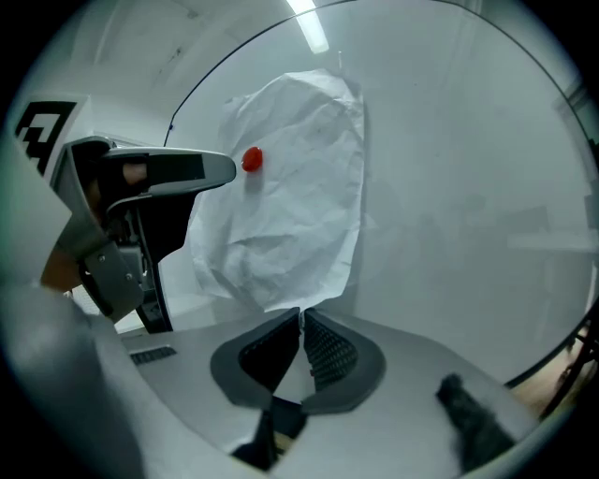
What's the distance to point x=307, y=211 from the camera position?
[A] 11 cm [B] 22 cm [C] 41 cm
=> A
is point x=181, y=296 further away than 10 cm from cam
[A] Yes [B] No
=> A
Range to point x=333, y=222?
[A] 6 cm [B] 10 cm [C] 17 cm
=> B
Quick one: depth of point x=338, y=156?
[A] 20 cm [B] 10 cm
=> B
what depth is point x=277, y=260 at
[A] 6 cm [B] 13 cm
=> B
camera to point x=309, y=243 longer than camera to point x=255, y=207?
[A] No [B] Yes
=> A
